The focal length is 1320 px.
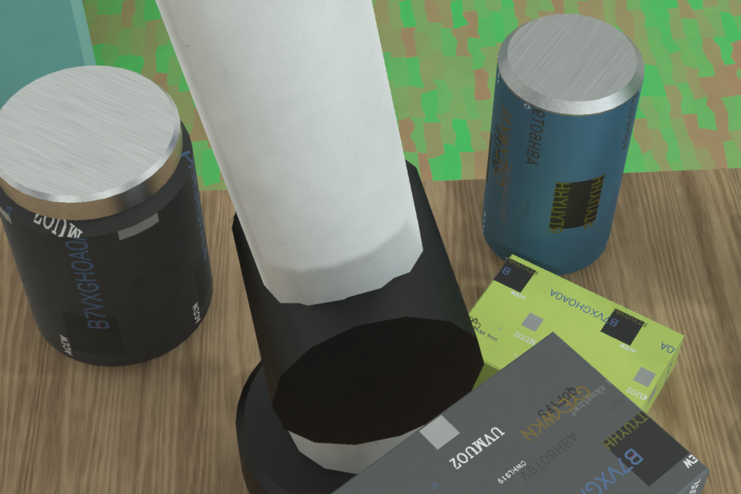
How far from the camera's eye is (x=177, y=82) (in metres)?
2.120

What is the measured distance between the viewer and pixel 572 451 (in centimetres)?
35.4

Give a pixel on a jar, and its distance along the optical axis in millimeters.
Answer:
[104, 214], 550 millimeters

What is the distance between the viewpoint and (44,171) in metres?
0.549

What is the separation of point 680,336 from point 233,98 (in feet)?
0.998

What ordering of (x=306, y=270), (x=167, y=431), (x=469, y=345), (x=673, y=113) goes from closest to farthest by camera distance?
1. (x=306, y=270)
2. (x=469, y=345)
3. (x=167, y=431)
4. (x=673, y=113)

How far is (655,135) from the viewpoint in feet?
6.708

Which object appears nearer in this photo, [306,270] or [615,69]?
[306,270]

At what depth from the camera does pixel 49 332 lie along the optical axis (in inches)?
24.50

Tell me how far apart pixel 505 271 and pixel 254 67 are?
289 millimetres

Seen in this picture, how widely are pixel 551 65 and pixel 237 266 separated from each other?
7.60 inches

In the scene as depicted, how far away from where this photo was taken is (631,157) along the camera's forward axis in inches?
79.36

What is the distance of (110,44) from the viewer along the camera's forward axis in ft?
7.149

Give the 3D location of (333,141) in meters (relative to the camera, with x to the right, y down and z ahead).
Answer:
(-0.011, -0.032, 0.401)

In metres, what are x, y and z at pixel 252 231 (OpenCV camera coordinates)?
(-0.040, -0.005, 0.445)

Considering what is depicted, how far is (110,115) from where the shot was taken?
570 millimetres

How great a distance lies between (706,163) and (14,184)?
5.268 ft
